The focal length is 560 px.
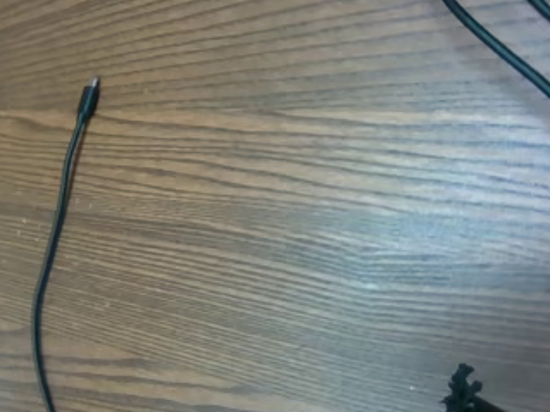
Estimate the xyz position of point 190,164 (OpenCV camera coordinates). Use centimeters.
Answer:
(-5.5, -2.6, 35.5)

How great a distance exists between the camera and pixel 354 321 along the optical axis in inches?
12.40

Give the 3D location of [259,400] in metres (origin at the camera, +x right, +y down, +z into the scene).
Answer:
(-0.010, 0.114, 0.330)

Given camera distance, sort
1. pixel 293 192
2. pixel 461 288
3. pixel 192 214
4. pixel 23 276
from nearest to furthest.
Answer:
pixel 461 288 < pixel 293 192 < pixel 192 214 < pixel 23 276

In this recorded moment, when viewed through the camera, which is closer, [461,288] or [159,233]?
[461,288]

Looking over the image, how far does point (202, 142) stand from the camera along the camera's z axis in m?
0.353

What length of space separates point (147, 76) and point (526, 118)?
0.222 meters

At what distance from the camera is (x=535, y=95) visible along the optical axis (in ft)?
0.962

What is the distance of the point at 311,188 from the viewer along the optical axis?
1.072 ft

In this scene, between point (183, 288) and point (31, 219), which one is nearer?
point (183, 288)

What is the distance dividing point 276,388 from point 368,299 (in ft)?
0.246

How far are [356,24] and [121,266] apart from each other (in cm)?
20.9

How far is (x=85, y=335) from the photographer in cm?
37.5

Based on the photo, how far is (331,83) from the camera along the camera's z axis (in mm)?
327

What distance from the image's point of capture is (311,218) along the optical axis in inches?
12.83

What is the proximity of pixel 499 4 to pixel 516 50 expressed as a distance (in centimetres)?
2.5

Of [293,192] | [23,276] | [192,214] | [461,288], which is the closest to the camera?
[461,288]

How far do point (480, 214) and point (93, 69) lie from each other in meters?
0.265

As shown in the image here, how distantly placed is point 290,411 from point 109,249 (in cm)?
15.7

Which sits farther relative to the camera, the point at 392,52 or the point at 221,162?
the point at 221,162

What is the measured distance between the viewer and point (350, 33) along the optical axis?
0.324 m

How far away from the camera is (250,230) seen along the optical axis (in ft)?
1.110

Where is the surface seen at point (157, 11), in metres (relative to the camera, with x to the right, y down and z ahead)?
(-0.079, -0.131, 0.370)
